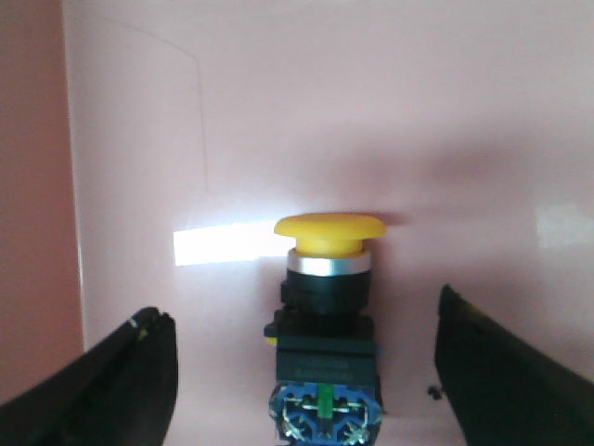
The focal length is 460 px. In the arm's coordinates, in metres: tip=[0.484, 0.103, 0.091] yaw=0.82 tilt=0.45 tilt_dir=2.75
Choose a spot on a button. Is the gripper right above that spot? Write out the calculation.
Button: pixel (325, 325)
Where the gripper would land: (323, 314)
Gap right in the image ≈ 0.001 m
Gap up in the image ≈ -0.004 m
Image right, in the arm's axes = (cos(yaw), sin(yaw)) = (cos(0.82), sin(0.82)) = (0.682, 0.731)
Image up, in the arm's axes = (-sin(yaw), cos(yaw)) = (-0.731, 0.682)
Move = gap right × image right + gap up × image up = 0.001 × (0.682, 0.731) + (-0.004) × (-0.731, 0.682) = (0.004, -0.002) m
New position = tip + move = (0.484, 0.103) + (0.004, -0.002) = (0.488, 0.101) m
Length of the move = √(0.004² + (-0.002)²) = 0.004 m
Lined up (within 0.02 m)? 0.004 < 0.02, so yes
